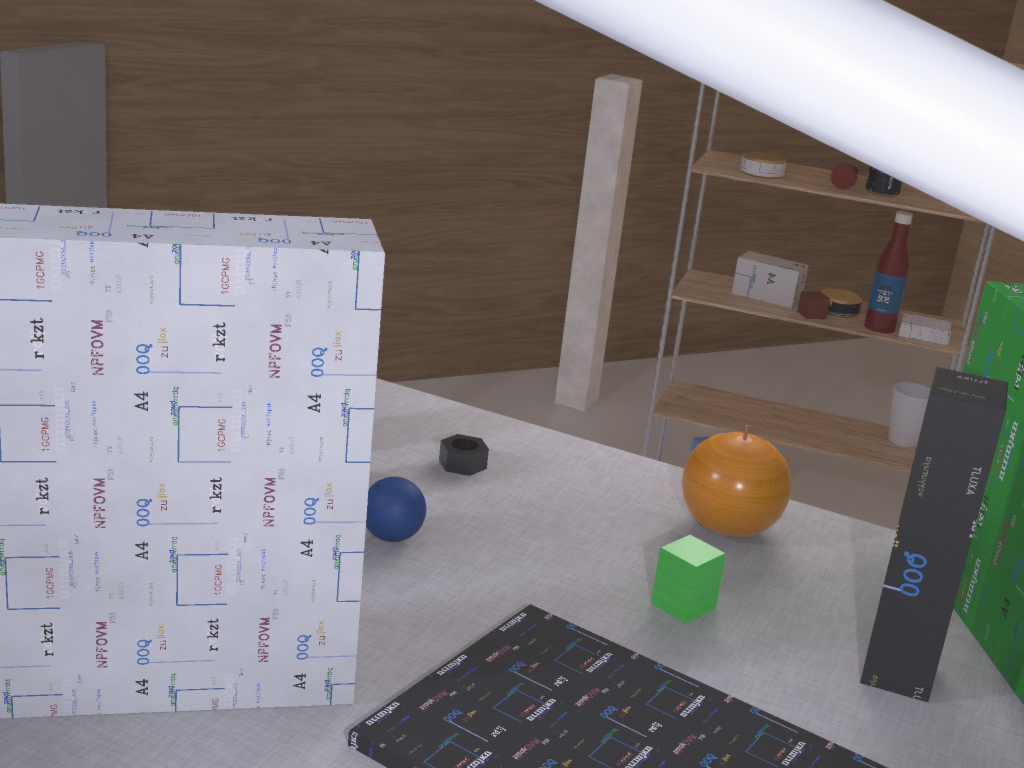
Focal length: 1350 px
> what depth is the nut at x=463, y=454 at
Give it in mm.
985
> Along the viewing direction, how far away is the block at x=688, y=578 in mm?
824
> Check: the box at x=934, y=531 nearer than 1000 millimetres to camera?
Yes.
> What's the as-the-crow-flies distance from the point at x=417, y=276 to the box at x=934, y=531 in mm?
2694
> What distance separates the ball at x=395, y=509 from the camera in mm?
865
